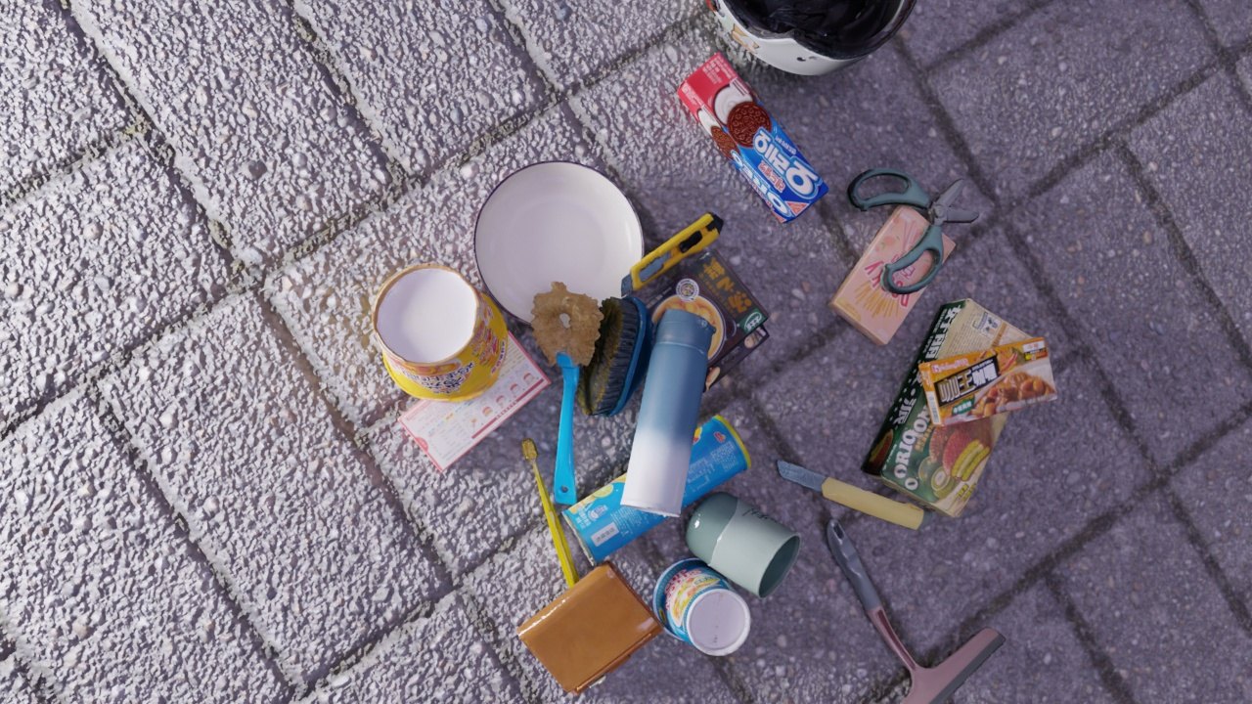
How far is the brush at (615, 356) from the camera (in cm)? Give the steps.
Opposite edges: (636, 297), (599, 415)
Real size across the line of sight ~ 13.8 cm
Size in pixels = sqrt((636 - 599)**2 + (415 - 297)**2) = 124 px
Focal length ~ 900 px
Depth = focal length * real size / size in pixels = 900 * 13.8 / 124 = 100.2 cm
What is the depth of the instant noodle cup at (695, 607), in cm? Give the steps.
Opposite edges: (659, 577), (744, 642)
Real size across the line of sight ~ 11.8 cm
Size in pixels = sqrt((744 - 659)**2 + (642 - 577)**2) = 107 px
Depth = focal length * real size / size in pixels = 900 * 11.8 / 107 = 99.3 cm
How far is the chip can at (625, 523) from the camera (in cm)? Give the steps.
Opposite edges: (576, 537), (739, 435)
Real size across the line of sight ~ 21.6 cm
Size in pixels = sqrt((739 - 576)**2 + (537 - 435)**2) = 192 px
Depth = focal length * real size / size in pixels = 900 * 21.6 / 192 = 101.2 cm
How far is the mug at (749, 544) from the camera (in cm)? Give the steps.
Opposite edges: (692, 512), (789, 571)
Real size across the line of sight ~ 12.8 cm
Size in pixels = sqrt((789 - 692)**2 + (571 - 512)**2) = 114 px
Depth = focal length * real size / size in pixels = 900 * 12.8 / 114 = 101.1 cm
